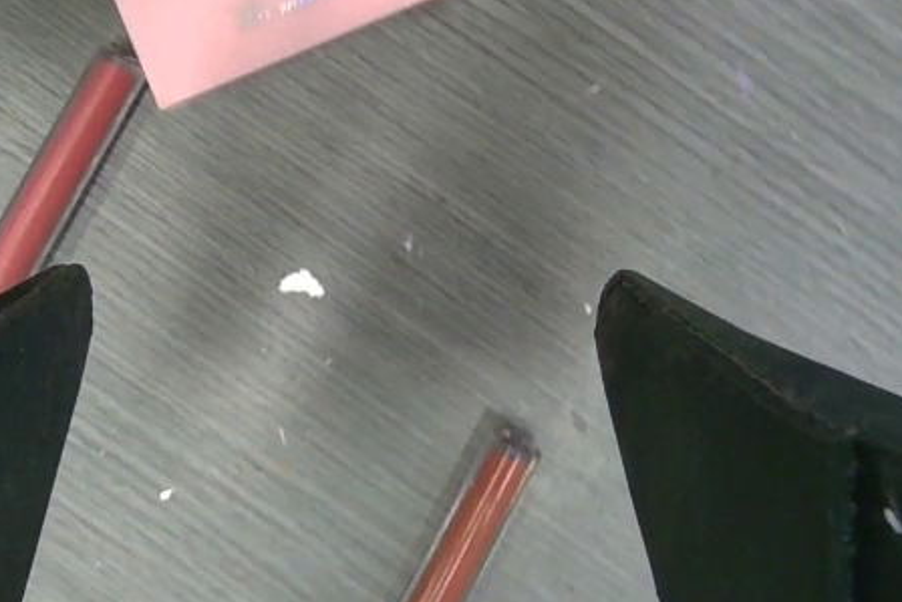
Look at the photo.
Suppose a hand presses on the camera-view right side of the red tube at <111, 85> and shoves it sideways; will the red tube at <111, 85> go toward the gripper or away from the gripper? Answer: Away from the gripper.
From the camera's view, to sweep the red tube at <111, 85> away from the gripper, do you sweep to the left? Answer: Yes.
